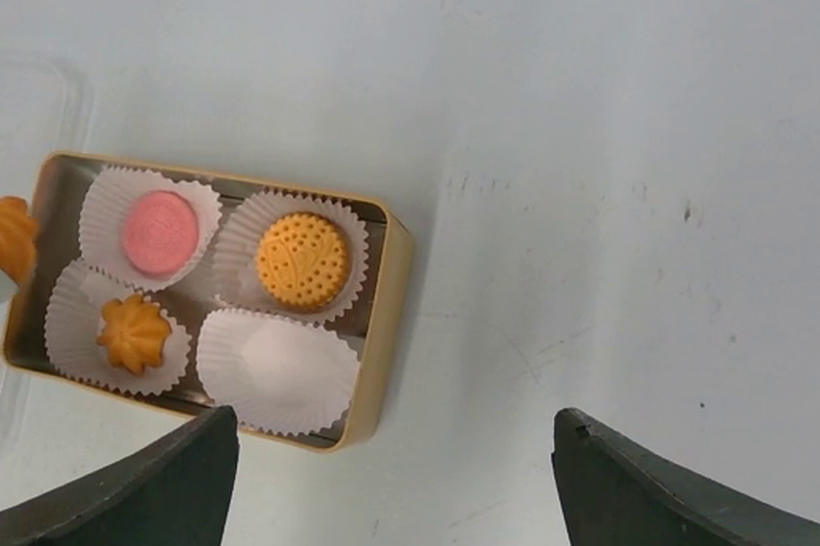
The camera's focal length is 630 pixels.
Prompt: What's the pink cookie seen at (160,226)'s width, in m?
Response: 0.046 metres

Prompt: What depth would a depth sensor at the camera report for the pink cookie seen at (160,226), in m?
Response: 0.338 metres

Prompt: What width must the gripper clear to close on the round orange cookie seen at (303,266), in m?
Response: 0.049 metres

